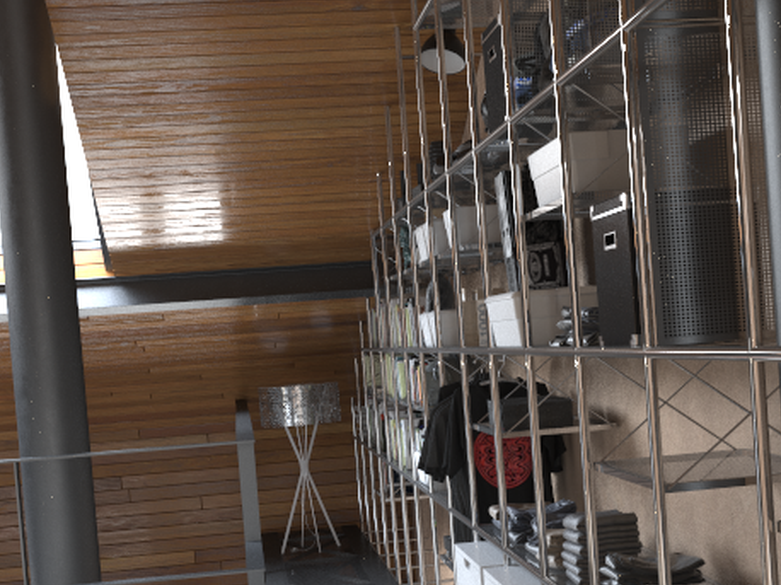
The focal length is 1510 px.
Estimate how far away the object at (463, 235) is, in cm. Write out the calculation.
Endpoints: (414, 238), (499, 228)
Real size ≈ 31.9 cm
Apparent size = √((499 − 414)² + (238 − 228)²) = 86 px
Distance from the camera = focal length × real size / apparent size = 1510 × 31.9 / 86 = 560.1 cm
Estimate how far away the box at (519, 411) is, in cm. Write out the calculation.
Endpoints: (499, 411), (570, 409)
Real size ≈ 22.1 cm
Apparent size = √((570 − 499)² + (411 − 409)²) = 71 px
Distance from the camera = focal length × real size / apparent size = 1510 × 22.1 / 71 = 470.0 cm
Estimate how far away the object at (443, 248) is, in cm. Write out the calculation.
Endpoints: (413, 246), (478, 238)
Real size ≈ 25.2 cm
Apparent size = √((478 − 413)² + (246 − 238)²) = 65 px
Distance from the camera = focal length × real size / apparent size = 1510 × 25.2 / 65 = 585.4 cm
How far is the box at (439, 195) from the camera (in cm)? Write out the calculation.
Endpoints: (410, 201), (473, 192)
Real size ≈ 26.0 cm
Apparent size = √((473 − 410)² + (201 − 192)²) = 64 px
Distance from the camera = focal length × real size / apparent size = 1510 × 26.0 / 64 = 613.4 cm
